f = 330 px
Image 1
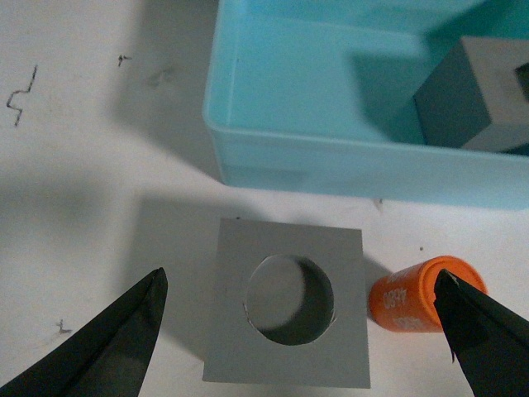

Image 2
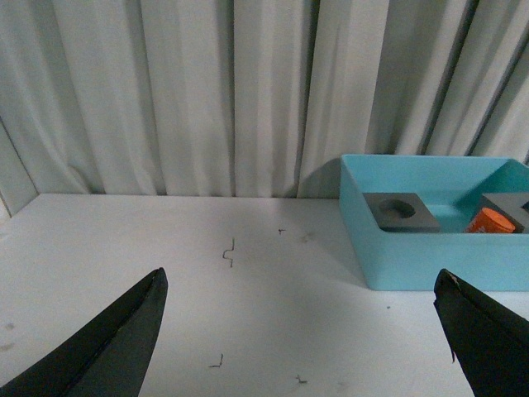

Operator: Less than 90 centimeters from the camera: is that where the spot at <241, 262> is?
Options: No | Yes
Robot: Yes
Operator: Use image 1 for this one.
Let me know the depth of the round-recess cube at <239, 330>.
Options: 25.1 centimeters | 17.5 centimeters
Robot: 17.5 centimeters
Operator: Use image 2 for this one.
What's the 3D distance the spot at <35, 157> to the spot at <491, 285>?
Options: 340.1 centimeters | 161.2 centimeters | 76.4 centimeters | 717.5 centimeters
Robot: 76.4 centimeters
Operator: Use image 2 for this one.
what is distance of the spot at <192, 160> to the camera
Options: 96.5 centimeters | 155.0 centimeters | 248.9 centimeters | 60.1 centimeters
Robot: 60.1 centimeters
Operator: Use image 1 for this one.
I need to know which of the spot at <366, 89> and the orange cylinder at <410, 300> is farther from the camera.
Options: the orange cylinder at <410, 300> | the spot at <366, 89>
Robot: the spot at <366, 89>
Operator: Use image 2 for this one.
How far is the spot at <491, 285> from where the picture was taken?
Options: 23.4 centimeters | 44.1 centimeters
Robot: 44.1 centimeters
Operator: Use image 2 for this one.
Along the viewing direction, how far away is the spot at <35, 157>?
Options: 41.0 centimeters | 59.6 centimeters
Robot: 59.6 centimeters
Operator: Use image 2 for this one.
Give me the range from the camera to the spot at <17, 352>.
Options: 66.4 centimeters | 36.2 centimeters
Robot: 36.2 centimeters
